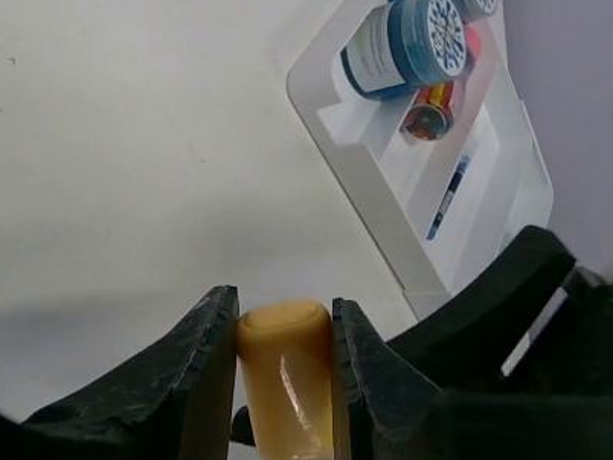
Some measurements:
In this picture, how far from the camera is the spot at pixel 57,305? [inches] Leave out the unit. 10.2
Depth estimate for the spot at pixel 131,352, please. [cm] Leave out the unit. 28.7
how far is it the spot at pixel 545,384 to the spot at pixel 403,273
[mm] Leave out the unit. 296
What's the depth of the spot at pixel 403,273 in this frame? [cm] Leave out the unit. 47.5
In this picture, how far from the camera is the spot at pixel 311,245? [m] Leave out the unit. 0.403
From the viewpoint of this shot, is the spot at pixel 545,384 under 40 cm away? yes
